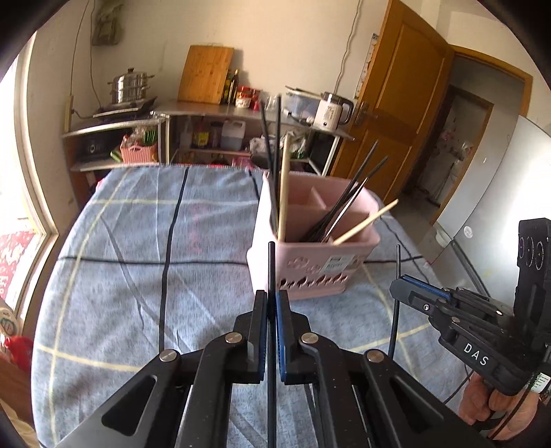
**What's the camera depth reading for the spot at pixel 326,172?
A) 27.8 in
B) 52.6 in**
B

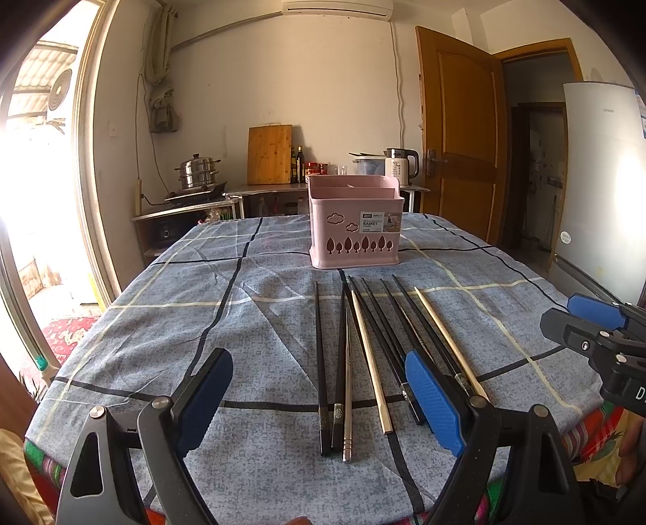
**What's the camera depth reading for the pink utensil basket at pixel 355,221?
A) 115.9 in
B) 28.9 in
C) 14.4 in
D) 57.9 in**
C

